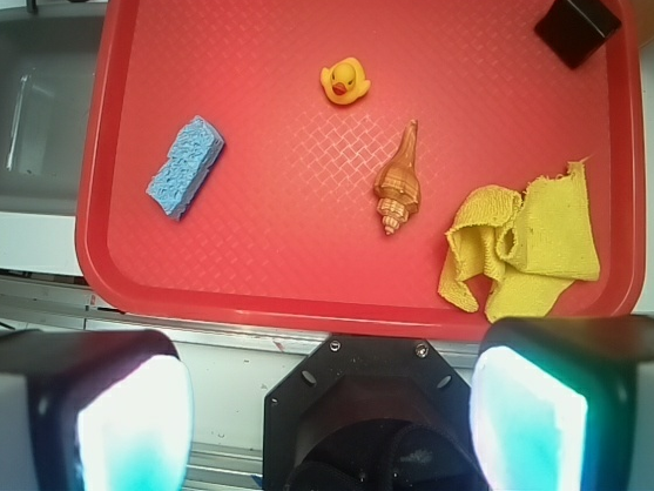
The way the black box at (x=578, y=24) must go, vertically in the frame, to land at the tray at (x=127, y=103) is down.
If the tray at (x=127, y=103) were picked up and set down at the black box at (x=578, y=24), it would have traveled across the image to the right.
